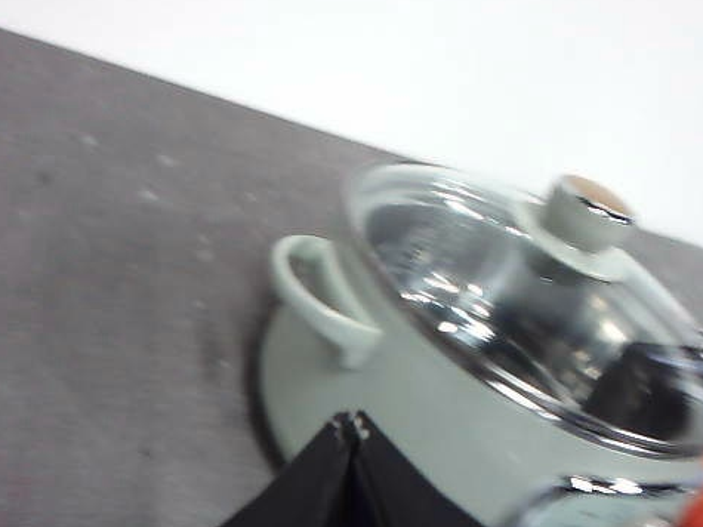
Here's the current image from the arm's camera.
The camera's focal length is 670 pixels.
Seen from the camera, the spot at pixel x=521, y=206 lies at a depth of 360 millimeters.
The spot at pixel x=163, y=422 and the spot at pixel x=429, y=231 are 207 millimeters apart.
The dark grey table at x=58, y=283 appears at a camera distance of 421 millimeters.
Between the spot at pixel x=429, y=231 and the spot at pixel x=511, y=512, the one that comes first in depth is the spot at pixel x=511, y=512.
The distance of the dark grey table at x=58, y=283 from the large pale sage-green pot at x=415, y=403 is about 253 millimeters.
Along the camera's viewing axis, the large pale sage-green pot at x=415, y=403 is 290 millimeters out.
